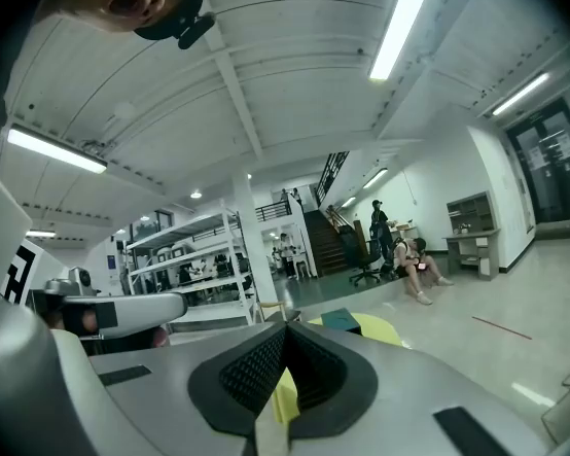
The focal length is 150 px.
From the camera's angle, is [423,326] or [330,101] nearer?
[423,326]

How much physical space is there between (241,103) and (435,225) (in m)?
3.751

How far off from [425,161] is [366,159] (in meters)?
1.205

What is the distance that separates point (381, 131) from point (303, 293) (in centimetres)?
296.0

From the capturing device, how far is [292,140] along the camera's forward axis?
220.4 centimetres

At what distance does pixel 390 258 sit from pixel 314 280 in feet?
5.722

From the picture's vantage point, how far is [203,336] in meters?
1.839

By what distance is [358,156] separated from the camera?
9.693 ft

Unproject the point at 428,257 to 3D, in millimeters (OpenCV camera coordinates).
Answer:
(2154, 404, 1782)

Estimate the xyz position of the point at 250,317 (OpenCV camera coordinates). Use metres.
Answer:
(-0.386, 0.969, 1.517)

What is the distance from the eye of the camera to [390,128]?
2.096 metres

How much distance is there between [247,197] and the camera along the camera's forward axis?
2197 mm

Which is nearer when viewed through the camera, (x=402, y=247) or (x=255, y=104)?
(x=255, y=104)

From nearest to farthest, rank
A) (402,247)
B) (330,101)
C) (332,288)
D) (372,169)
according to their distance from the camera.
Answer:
(330,101) < (402,247) < (332,288) < (372,169)

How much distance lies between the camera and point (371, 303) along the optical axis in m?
1.917

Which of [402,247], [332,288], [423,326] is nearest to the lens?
[423,326]

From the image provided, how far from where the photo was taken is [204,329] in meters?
2.034

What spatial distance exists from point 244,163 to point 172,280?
5.596 m

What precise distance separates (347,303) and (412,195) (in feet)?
9.370

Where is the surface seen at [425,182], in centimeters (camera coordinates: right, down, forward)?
(280.5, -98.4, 243.6)

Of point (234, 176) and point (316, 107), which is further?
point (234, 176)

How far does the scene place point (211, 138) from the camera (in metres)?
1.741

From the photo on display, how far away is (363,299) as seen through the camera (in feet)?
6.364
